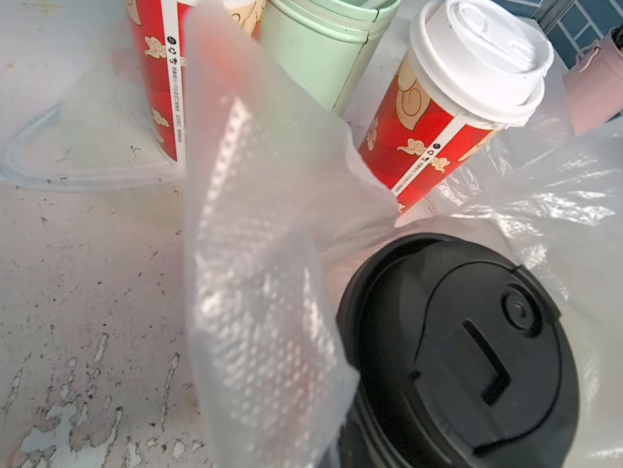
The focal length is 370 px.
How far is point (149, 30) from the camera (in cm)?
20.2
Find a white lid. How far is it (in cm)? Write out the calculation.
Position in the image: (485, 56)
Endpoints: (416, 18), (543, 94)
Size in pixels = √((543 - 416)² + (94 - 18)²) = 148 px
Real size ≈ 8.9 cm
Depth = focal length · real size / size in pixels = 370 · 8.9 / 148 = 22.2 cm
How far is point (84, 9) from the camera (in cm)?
34.9
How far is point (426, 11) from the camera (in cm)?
22.4
